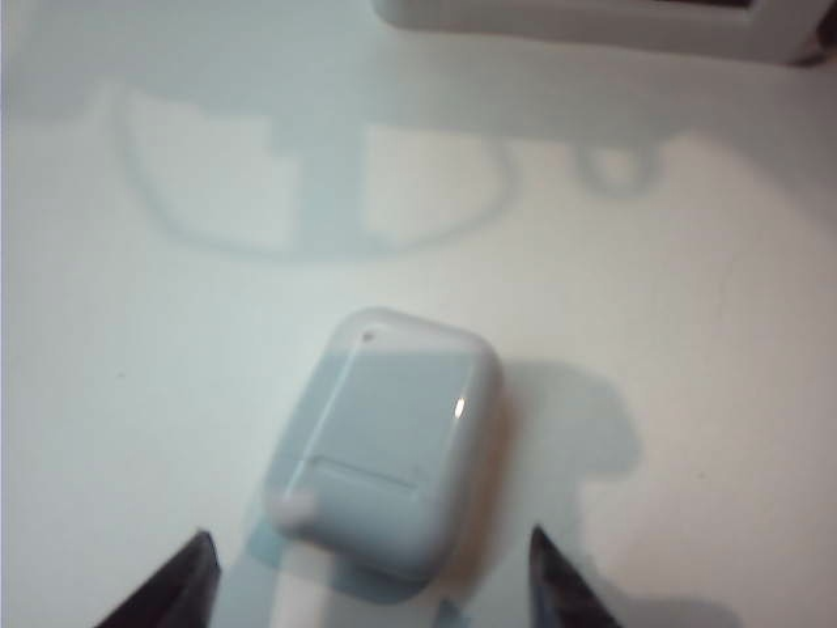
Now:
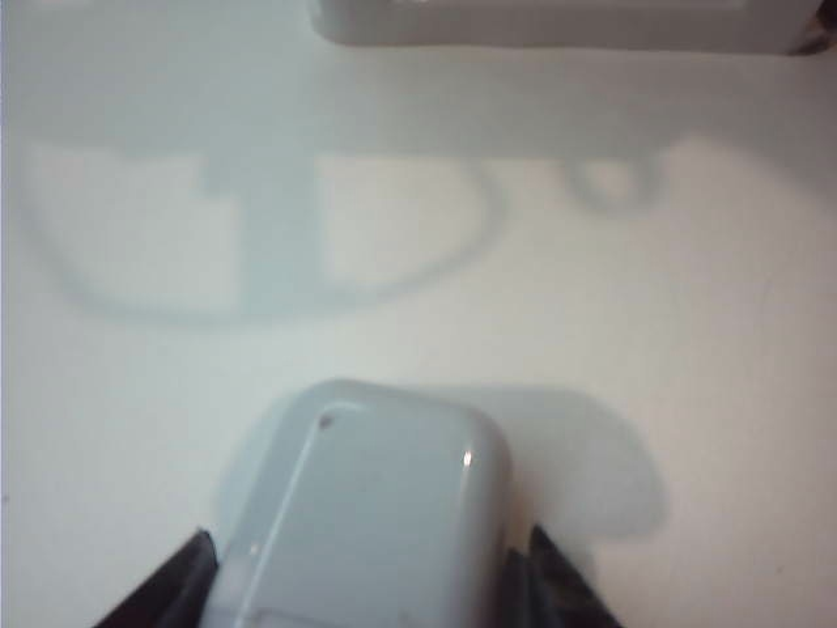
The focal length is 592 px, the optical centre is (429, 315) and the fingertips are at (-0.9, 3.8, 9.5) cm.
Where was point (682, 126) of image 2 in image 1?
[683, 124]
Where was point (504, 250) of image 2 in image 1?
[515, 220]
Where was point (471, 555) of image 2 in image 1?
[469, 440]
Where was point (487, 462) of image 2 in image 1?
[484, 374]
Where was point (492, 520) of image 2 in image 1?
[486, 414]
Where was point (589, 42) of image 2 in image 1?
[611, 41]
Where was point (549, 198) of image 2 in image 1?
[560, 178]
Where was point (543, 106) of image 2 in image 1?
[563, 97]
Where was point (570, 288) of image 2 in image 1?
[568, 257]
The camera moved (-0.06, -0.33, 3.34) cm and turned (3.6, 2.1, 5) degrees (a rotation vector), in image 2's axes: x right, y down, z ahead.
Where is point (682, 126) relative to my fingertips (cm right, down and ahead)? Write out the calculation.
Same point in image 1: (683, 124)
Lens distortion: small
With the camera's turn undone = (683, 124) rotated by (-3.6, -2.1, -5) degrees = (638, 147)
Shift in x = 638 - 682 = -44 px
Pixels from centre = 638 - 429 = 209 px
Depth = (focal length × move right - pixels from centre × move ahead) / shift = (592 × (-0.06) - 209 × 3.34) / (-44) = (-35.52 - 698.06) / (-44) = -733.58 / (-44) = 16.7 cm
Right of the camera = (x - centre x) × depth / focal length = (682 - 429) × 16.7 / 592 = 7.1 cm
Down from the camera = (y - centre y) × depth / focal length = (126 - 315) × 16.7 / 592 = -5.3 cm
Offset = (right, down, depth) - fingertips = (7.1, -5.3, 16.7) - (-0.9, 3.8, 9.5) = (8.0, -9.1, 7.2) cm
If I closed now, would that point be between the fingertips? no
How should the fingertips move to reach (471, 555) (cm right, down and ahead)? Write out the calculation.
Same point in image 1: (469, 440)
Lens distortion: small
With the camera's turn undone = (469, 440) rotated by (-3.6, -2.1, -5) degrees = (460, 476)
Shift in y = 476 - 555 = -79 px
Pixels from centre = 476 - 315 = 161 px
Depth = (focal length × move down - pixels from centre × move ahead) / shift = (592 × (-0.33) - 161 × 3.34) / (-79) = (-195.36 - 537.74) / (-79) = -733.1 / (-79) = 9.3 cm
Right of the camera = (x - centre x) × depth / focal length = (471 - 429) × 9.3 / 592 = 0.7 cm
Down from the camera = (y - centre y) × depth / focal length = (555 - 315) × 9.3 / 592 = 3.8 cm
Offset = (right, down, depth) - fingertips = (0.7, 3.8, 9.3) - (-0.9, 3.8, 9.5) = (1.6, 0.0, -0.2) cm
If I closed now, would that point be between the fingertips? yes
